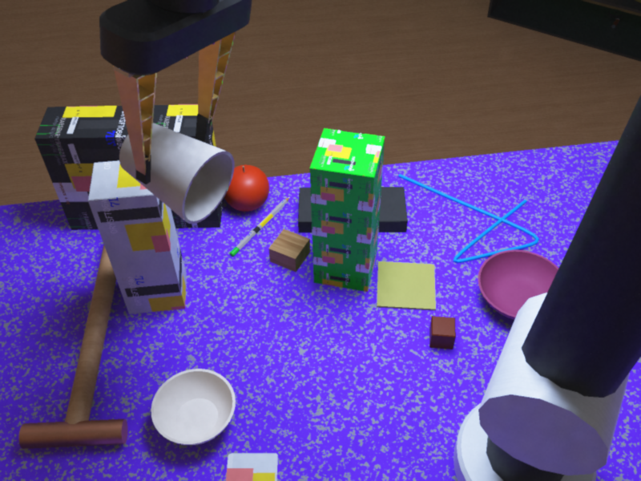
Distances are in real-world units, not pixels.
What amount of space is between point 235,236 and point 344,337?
22.6cm

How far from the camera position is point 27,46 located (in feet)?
8.403

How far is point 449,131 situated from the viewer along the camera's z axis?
2.206m

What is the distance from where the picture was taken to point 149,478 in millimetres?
753

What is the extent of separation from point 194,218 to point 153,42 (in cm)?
20.3

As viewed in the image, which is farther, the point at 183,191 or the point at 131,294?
the point at 131,294

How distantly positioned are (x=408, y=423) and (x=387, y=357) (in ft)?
0.289

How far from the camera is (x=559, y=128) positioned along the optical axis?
86.83 inches

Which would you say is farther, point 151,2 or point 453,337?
point 453,337

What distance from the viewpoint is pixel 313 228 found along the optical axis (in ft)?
2.784

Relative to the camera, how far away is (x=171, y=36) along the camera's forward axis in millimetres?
527

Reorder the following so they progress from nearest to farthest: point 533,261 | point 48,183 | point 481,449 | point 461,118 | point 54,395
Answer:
point 481,449 < point 54,395 < point 533,261 < point 48,183 < point 461,118

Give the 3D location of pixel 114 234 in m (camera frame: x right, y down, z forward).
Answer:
(-0.230, -0.007, 0.789)

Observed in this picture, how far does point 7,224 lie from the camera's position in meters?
1.008

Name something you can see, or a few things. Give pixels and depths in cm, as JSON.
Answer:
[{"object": "cup", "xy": [180, 171], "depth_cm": 63.3}, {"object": "hammer", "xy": [84, 382], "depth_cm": 80.4}]

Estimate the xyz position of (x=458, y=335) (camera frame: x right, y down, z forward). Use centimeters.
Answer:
(17.0, 11.7, 86.9)

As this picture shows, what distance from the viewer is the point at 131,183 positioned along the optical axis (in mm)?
764

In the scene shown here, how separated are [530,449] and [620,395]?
0.089 m
